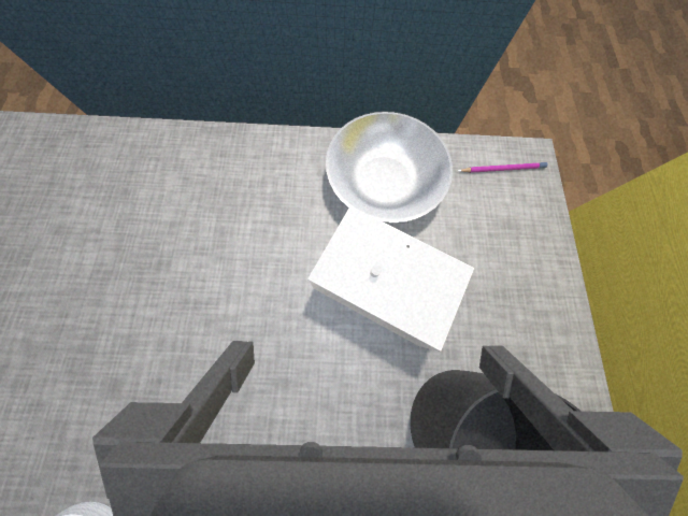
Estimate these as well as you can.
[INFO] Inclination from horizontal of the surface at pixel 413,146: 39°
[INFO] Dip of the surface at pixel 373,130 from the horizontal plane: 46°
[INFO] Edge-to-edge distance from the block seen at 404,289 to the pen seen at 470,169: 150 mm
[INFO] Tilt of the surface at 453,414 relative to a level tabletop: 90°
